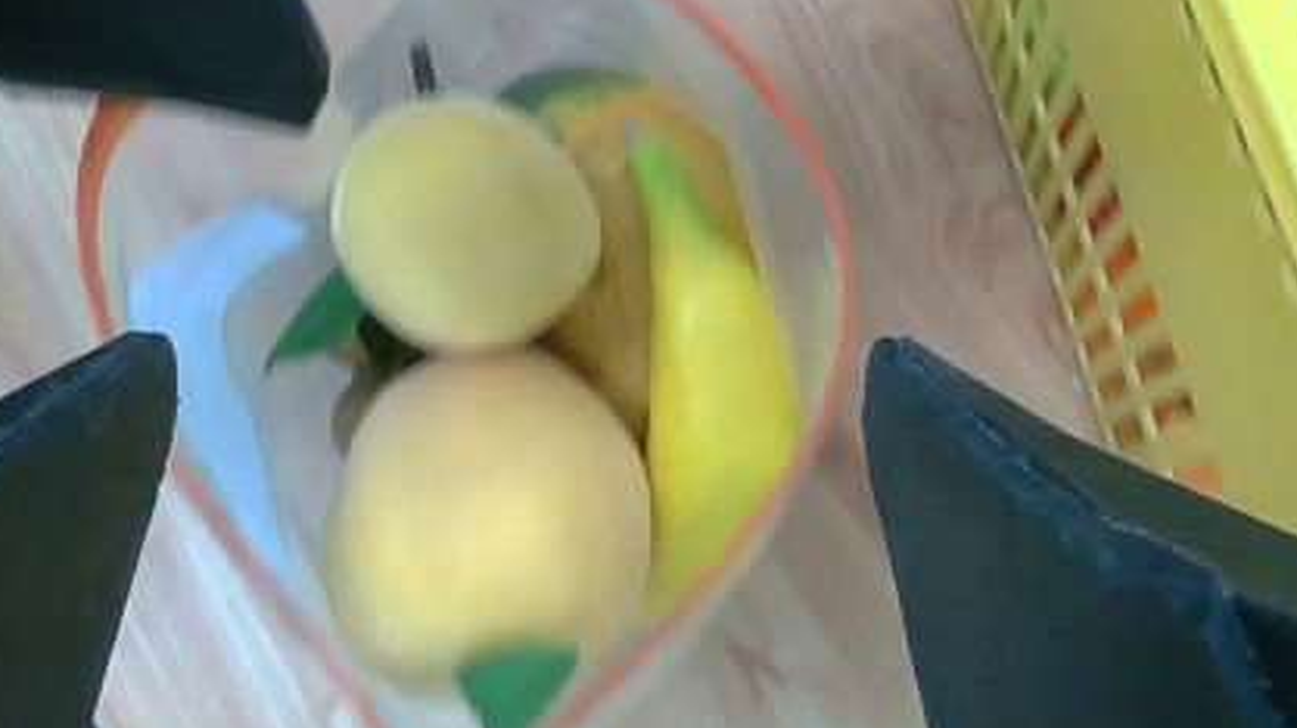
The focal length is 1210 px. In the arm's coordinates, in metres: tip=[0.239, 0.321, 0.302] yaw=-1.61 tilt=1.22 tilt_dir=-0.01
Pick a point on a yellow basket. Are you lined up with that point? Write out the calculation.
Yellow basket: pixel (1276, 365)
Where the gripper would land, going straight down: (576, 495)
Gap right in the image ≈ 0.151 m
Gap up in the image ≈ 0.025 m
Image right, in the arm's axes = (cos(yaw), sin(yaw)) = (cos(-1.61), sin(-1.61)) = (-0.039, -0.999)
Image up, in the arm's axes = (-sin(yaw), cos(yaw)) = (0.999, -0.039)
Move = gap right × image right + gap up × image up = 0.151 × (-0.039, -0.999) + 0.025 × (0.999, -0.039) = (0.019, -0.152) m
Target = tip + move = (0.239, 0.321) + (0.019, -0.152) = (0.258, 0.169) m
Length of the move = √(0.019² + (-0.152)²) = 0.153 m
Lined up (within 0.02 m)? 0.153 ≥ 0.02, so no
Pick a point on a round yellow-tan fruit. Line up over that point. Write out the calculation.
Round yellow-tan fruit: pixel (489, 521)
Where the gripper would land, going straight down: (576, 495)
Gap right in the image ≈ -0.019 m
Gap up in the image ≈ -0.006 m
Image right, in the arm's axes = (cos(yaw), sin(yaw)) = (cos(-1.61), sin(-1.61)) = (-0.039, -0.999)
Image up, in the arm's axes = (-sin(yaw), cos(yaw)) = (0.999, -0.039)
Move = gap right × image right + gap up × image up = -0.019 × (-0.039, -0.999) + (-0.006) × (0.999, -0.039) = (-0.005, 0.019) m
Target = tip + move = (0.239, 0.321) + (-0.005, 0.019) = (0.234, 0.340) m
Length of the move = √((-0.005)² + 0.019²) = 0.01965 m
Lined up before moving (within 0.02 m)? 0.01965 < 0.02, so yes
